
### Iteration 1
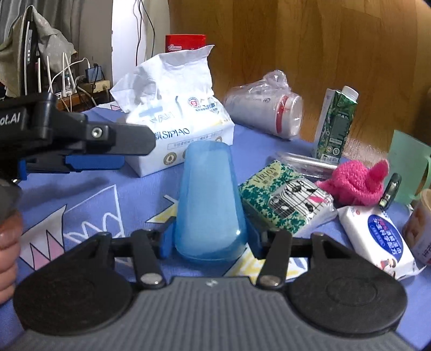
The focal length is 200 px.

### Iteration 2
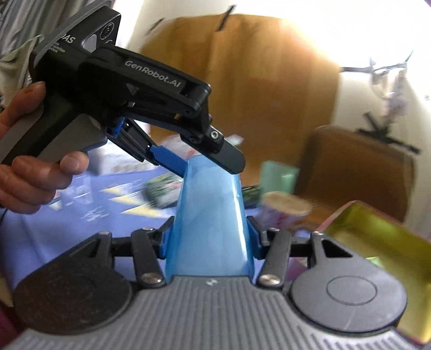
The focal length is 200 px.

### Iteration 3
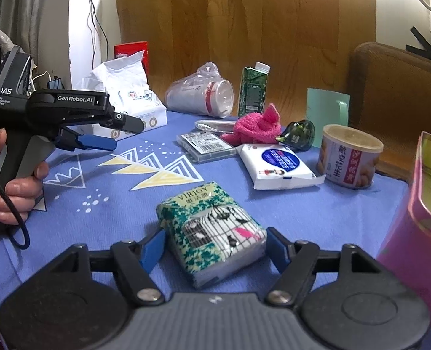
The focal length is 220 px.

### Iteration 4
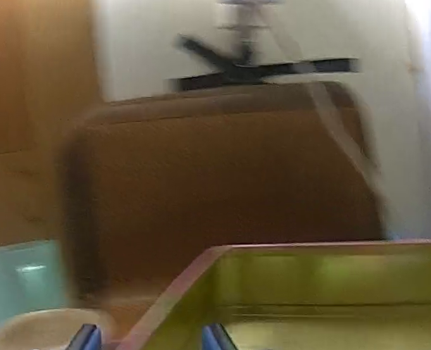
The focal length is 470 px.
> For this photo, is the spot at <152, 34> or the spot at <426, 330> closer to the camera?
The closer one is the spot at <426, 330>.
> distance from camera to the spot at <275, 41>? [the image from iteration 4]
It's roughly 54.8 centimetres from the lens.
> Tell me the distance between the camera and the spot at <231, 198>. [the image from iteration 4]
The spot at <231, 198> sits about 51.2 centimetres away.
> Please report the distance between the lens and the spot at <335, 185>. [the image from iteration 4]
Estimated at 53.2 centimetres.
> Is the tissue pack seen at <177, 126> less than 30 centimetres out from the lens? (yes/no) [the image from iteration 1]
Yes.
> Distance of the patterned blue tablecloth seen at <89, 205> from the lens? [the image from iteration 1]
Its depth is about 17.0 centimetres.
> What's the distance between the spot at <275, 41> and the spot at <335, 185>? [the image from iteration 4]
I get 18.1 centimetres.
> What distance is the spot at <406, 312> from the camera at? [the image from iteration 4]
Maybe 37.2 centimetres.
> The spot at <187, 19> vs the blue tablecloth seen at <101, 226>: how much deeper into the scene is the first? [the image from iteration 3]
Around 31.8 centimetres deeper.
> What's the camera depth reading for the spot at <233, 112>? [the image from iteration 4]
That's 51.6 centimetres.
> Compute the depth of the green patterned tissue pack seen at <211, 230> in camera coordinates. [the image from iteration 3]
Looks like 12.0 centimetres.
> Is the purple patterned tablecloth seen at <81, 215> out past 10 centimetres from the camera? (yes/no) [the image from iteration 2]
Yes.
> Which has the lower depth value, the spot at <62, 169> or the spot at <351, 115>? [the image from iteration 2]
I'd say the spot at <62, 169>.
